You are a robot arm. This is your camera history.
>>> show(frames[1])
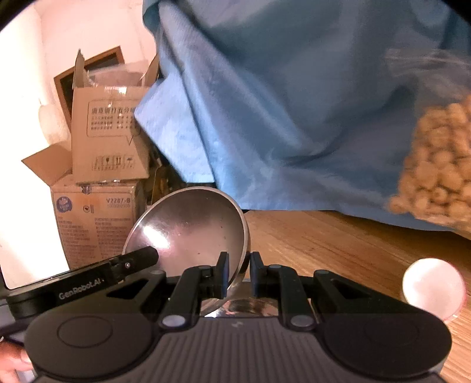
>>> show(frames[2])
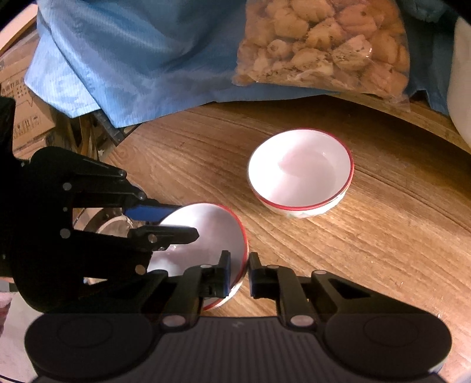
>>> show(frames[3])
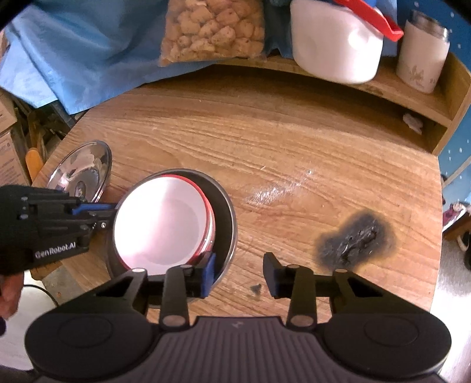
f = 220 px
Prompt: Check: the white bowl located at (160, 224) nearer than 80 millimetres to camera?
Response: no

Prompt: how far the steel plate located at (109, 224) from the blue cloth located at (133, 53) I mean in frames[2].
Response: about 297 millimetres

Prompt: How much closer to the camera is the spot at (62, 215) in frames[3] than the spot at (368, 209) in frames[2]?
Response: 41 millimetres

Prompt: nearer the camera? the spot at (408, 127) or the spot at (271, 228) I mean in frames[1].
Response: the spot at (408, 127)

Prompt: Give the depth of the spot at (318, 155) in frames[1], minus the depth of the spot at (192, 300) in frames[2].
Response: 305 millimetres

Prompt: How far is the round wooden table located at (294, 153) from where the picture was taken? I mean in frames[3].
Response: about 250 millimetres

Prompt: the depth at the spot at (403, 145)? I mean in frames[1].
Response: about 259 millimetres

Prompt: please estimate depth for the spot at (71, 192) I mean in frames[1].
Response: about 357 millimetres

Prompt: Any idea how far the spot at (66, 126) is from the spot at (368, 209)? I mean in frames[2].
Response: about 784 millimetres

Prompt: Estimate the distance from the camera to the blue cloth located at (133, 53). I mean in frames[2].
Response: about 285 millimetres

